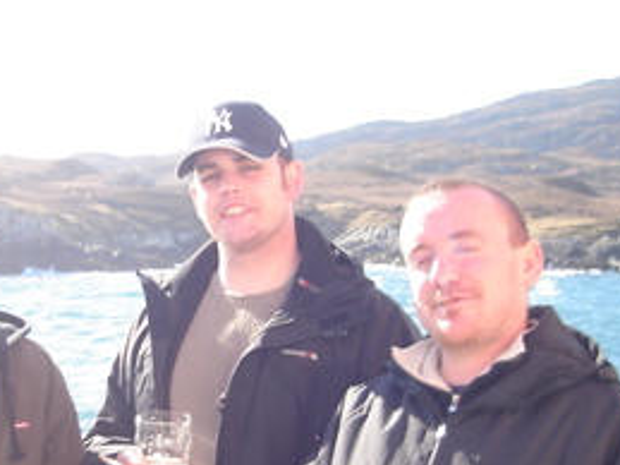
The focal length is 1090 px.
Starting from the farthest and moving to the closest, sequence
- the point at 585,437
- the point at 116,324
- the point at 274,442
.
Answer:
the point at 116,324
the point at 274,442
the point at 585,437

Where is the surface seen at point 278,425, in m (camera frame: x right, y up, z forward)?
(-0.07, -0.41, 2.31)

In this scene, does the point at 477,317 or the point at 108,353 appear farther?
the point at 108,353

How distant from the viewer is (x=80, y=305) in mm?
49000

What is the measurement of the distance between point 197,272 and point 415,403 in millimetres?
861

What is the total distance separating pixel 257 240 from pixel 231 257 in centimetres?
11

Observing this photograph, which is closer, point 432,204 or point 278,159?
point 432,204

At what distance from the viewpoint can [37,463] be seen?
7.43ft

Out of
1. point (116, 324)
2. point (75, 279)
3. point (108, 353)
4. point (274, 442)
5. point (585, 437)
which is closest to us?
point (585, 437)

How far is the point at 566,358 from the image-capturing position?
5.97ft

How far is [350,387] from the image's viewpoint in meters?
2.30

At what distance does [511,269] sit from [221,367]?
0.78 metres

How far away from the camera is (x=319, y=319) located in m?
2.37

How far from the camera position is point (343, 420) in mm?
2072

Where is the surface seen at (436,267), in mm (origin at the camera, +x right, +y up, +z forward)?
(222, -63, 1955)

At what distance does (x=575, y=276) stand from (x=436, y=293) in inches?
3013

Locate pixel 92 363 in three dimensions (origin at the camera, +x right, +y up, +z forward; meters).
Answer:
(-5.82, -3.48, 28.66)

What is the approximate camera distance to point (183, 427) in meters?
2.29

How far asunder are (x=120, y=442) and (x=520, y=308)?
106cm

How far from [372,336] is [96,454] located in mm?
662

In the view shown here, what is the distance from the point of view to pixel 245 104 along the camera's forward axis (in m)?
2.59

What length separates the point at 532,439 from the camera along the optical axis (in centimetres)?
177

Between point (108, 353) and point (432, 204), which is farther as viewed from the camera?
point (108, 353)
